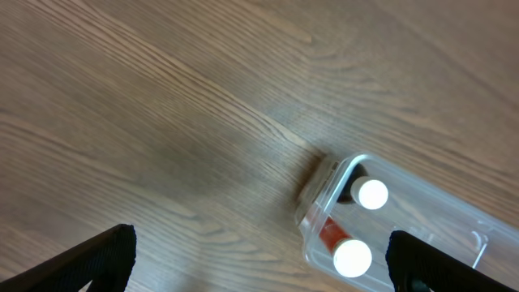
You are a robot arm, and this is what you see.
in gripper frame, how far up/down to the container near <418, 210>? It's 184 mm down in the gripper's frame.
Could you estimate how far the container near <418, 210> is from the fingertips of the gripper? 381 mm away.
